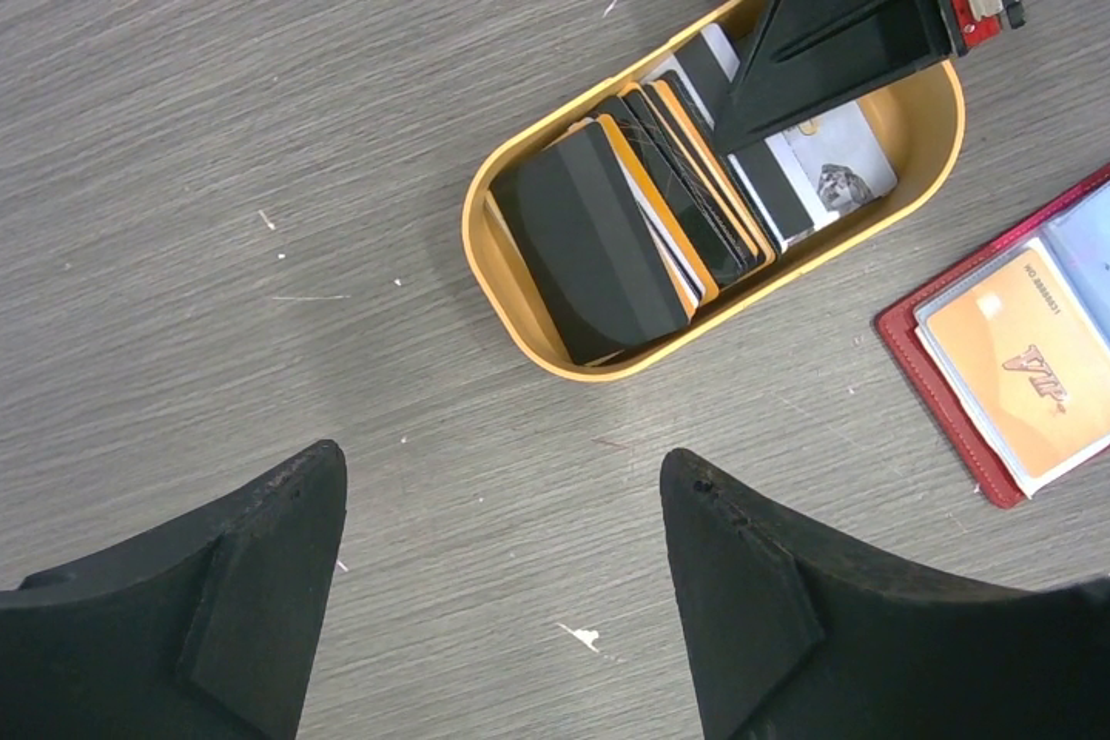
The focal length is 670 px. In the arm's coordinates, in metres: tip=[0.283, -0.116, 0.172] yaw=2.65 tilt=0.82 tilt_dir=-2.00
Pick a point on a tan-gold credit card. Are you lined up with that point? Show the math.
Tan-gold credit card: pixel (1018, 343)
Where the gripper would land if it went straight down: (526, 393)
Error right in the image ≈ 0.210 m
Error up in the image ≈ 0.025 m
Image right, in the arm's axes = (cos(yaw), sin(yaw)) = (cos(2.65), sin(2.65)) = (-0.882, 0.472)
Image up, in the arm's axes = (-sin(yaw), cos(yaw)) = (-0.472, -0.882)
Move = error right × image right + error up × image up = 0.210 × (-0.882, 0.472) + 0.025 × (-0.472, -0.882) = (-0.197, 0.077) m
New position = tip + move = (0.283, -0.116) + (-0.197, 0.077) = (0.086, -0.039) m
Length of the move = √((-0.197)² + 0.077²) = 0.212 m
Lined up (within 0.02 m)? 0.212 ≥ 0.02, so no
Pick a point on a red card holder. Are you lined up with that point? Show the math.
Red card holder: pixel (894, 324)
Where the gripper would land if it went straight down: (526, 393)
Error right in the image ≈ 0.161 m
Error up in the image ≈ 0.033 m
Image right, in the arm's axes = (cos(yaw), sin(yaw)) = (cos(2.65), sin(2.65)) = (-0.882, 0.472)
Image up, in the arm's axes = (-sin(yaw), cos(yaw)) = (-0.472, -0.882)
Move = error right × image right + error up × image up = 0.161 × (-0.882, 0.472) + 0.033 × (-0.472, -0.882) = (-0.158, 0.047) m
New position = tip + move = (0.283, -0.116) + (-0.158, 0.047) = (0.125, -0.069) m
Length of the move = √((-0.158)² + 0.047²) = 0.165 m
Lined up (within 0.02 m)? 0.165 ≥ 0.02, so no
